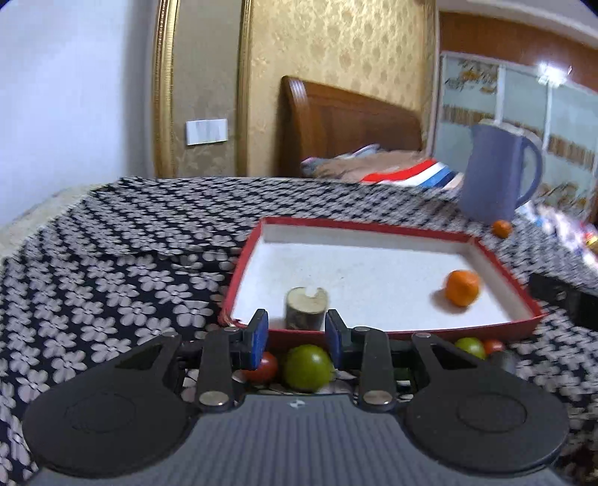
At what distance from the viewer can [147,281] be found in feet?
0.930

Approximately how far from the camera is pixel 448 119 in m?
2.991

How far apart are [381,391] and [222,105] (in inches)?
44.63

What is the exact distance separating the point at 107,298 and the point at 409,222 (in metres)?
0.490

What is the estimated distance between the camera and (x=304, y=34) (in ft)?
3.758

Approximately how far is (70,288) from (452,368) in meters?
0.370

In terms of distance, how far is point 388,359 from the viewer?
7.8 cm

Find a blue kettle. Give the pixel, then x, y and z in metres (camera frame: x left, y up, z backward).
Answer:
(493, 172), at (-0.443, 0.173, -0.497)

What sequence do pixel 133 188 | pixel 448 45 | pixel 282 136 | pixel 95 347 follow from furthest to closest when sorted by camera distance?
pixel 448 45 > pixel 282 136 > pixel 133 188 > pixel 95 347

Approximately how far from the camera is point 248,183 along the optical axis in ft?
2.107

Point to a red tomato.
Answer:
(264,367)

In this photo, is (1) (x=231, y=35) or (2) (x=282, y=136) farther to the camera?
(2) (x=282, y=136)

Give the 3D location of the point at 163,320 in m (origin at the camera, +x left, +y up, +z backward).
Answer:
(0.125, -0.067, -0.237)

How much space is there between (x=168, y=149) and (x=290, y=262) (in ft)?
2.566

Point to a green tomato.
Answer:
[307, 367]

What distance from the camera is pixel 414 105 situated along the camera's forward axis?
2.379m

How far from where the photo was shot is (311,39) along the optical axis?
1.194 meters

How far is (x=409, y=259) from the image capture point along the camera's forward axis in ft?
1.176

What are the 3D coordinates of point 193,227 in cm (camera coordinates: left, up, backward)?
(16.1, 3.4, -41.5)

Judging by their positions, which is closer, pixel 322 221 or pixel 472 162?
pixel 322 221

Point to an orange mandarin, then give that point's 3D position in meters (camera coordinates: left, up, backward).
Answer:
[462, 288], at (-0.179, -0.042, -0.261)
